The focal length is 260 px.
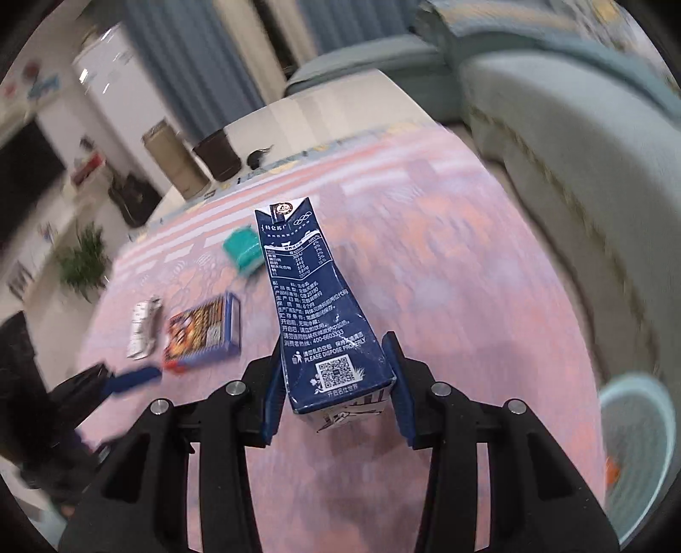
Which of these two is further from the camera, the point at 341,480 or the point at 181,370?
the point at 181,370

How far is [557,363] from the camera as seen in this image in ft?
0.371

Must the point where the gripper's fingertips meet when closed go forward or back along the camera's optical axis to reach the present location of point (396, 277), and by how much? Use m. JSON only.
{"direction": "forward", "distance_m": 0.065}

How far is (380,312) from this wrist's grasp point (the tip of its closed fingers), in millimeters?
60

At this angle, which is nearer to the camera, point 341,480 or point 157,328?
point 341,480

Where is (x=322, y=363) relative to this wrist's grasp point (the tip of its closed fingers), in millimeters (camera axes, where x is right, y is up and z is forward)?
(-8, 3, -33)

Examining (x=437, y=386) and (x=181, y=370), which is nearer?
(x=437, y=386)

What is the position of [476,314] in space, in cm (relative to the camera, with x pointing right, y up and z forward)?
(8.9, -2.5, 15.5)

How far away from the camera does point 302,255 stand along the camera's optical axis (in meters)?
0.139

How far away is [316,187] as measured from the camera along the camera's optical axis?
1.015 feet

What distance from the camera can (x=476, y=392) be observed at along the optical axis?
0.126 meters

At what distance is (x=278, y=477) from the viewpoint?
5.20 inches

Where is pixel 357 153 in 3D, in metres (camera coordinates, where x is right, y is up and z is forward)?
(0.023, 0.166, 0.328)

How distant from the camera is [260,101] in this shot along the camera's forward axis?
1.829 metres

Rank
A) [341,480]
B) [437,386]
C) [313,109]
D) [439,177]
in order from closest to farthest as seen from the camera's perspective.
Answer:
[437,386], [341,480], [439,177], [313,109]

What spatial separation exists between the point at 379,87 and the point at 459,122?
673 mm

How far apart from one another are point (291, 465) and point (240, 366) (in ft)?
0.304

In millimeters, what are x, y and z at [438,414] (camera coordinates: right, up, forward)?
(30, -42, 68)

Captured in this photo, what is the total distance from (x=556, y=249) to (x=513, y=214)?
20.99 inches

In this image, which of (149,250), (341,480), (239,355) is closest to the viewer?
(341,480)

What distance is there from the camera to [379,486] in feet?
0.369

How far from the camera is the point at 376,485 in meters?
0.114

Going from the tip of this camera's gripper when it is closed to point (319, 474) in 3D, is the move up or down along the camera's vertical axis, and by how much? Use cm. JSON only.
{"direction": "down", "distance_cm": 8.6}

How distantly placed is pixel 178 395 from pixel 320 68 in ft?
4.542

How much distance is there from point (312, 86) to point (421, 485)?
4.084ft

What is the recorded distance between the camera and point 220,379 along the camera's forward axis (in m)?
0.194

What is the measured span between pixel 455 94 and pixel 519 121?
554 mm
